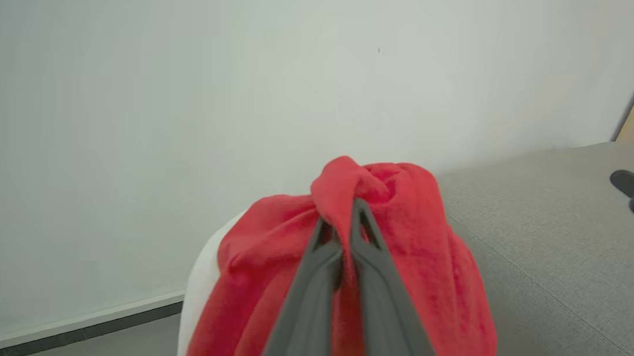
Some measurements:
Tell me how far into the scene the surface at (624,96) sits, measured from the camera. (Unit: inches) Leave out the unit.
44.8
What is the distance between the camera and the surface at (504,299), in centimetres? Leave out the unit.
41.8
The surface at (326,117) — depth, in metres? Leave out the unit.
0.629
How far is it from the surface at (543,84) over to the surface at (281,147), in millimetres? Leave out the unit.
892
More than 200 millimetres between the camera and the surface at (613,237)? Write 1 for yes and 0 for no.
1
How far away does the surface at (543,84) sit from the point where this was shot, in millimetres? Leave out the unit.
868
